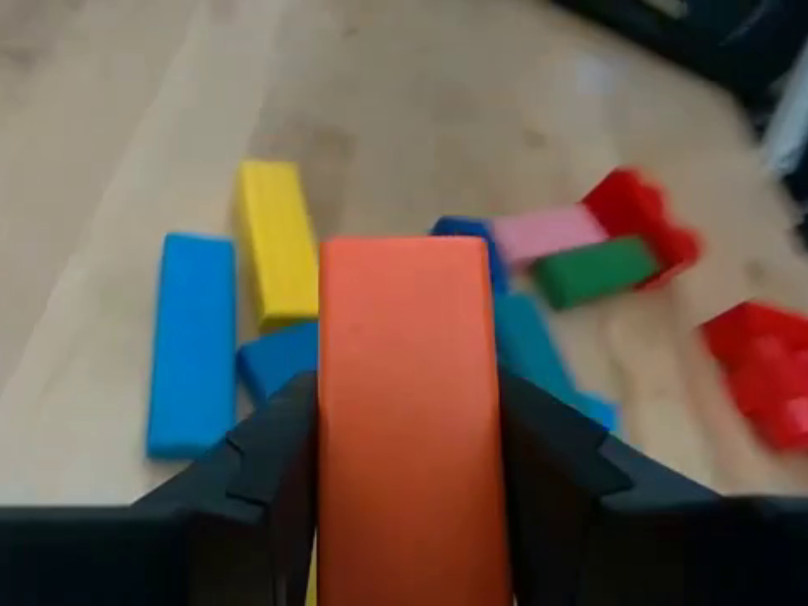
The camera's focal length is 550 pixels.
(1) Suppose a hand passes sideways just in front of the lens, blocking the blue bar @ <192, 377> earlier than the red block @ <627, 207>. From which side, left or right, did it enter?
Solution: left
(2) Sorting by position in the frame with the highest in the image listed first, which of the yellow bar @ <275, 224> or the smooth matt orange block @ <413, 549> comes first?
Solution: the yellow bar
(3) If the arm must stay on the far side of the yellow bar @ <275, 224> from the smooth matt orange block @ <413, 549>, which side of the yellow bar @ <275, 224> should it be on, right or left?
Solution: left
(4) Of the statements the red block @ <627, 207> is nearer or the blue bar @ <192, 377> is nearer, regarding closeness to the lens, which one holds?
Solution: the blue bar is nearer
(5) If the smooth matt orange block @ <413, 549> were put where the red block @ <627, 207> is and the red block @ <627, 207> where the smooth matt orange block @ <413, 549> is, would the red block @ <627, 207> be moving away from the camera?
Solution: no
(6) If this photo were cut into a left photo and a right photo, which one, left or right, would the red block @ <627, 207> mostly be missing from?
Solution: left
